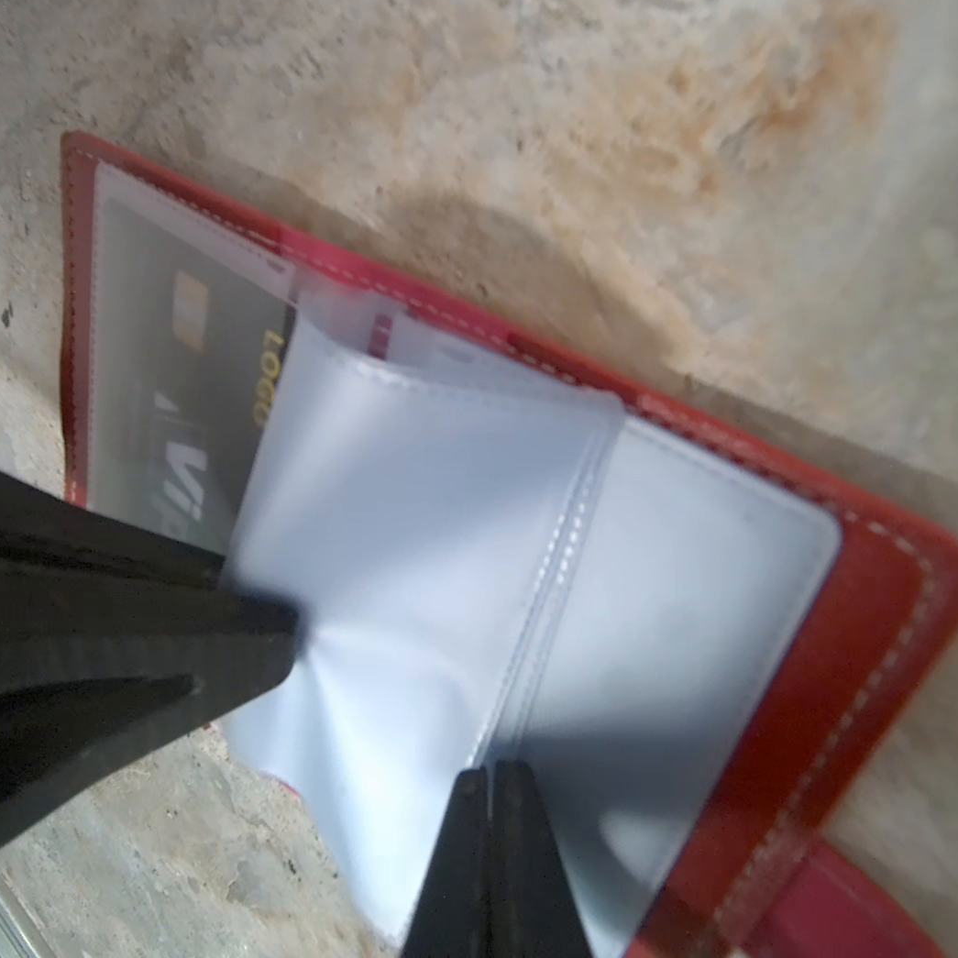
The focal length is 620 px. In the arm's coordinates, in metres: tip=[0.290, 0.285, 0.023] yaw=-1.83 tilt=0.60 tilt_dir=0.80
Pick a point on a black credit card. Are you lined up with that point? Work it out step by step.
Black credit card: pixel (176, 390)
Where the gripper would land if lowered straight down: (515, 768)
Offset right in the image ≈ -0.078 m
Offset up in the image ≈ 0.055 m
Image right, in the arm's axes = (cos(yaw), sin(yaw)) = (cos(-1.83), sin(-1.83)) = (-0.256, -0.967)
Image up, in the arm's axes = (-sin(yaw), cos(yaw)) = (0.967, -0.256)
Move = offset right * image right + offset up * image up = -0.078 * (-0.256, -0.967) + 0.055 * (0.967, -0.256) = (0.073, 0.061) m
New position = tip + move = (0.290, 0.285) + (0.073, 0.061) = (0.363, 0.346) m
Distance to move = sqrt(0.073^2 + 0.061^2) = 0.095 m
Lined up (within 0.02 m)? 0.095 >= 0.02, so no
